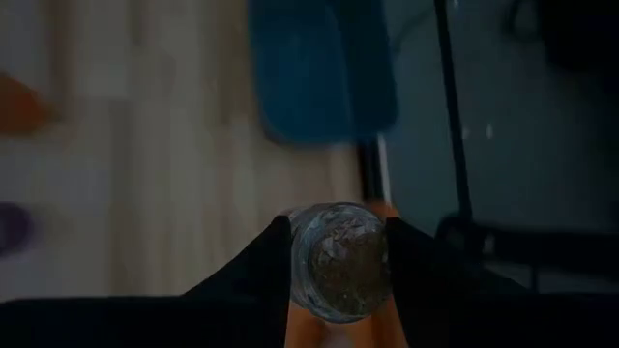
1. Please determine whether pixel (460,264) is closer to the camera than pixel (525,43). True or false?
True
2. From where the camera stands, is pixel (518,86) or pixel (430,103) closer?
Pixel (430,103)
3. More than 0.3 metres between the camera and pixel (319,95)? True or false?
True
4. Find the depth of pixel (359,304). No need to be exact.
0.1 metres
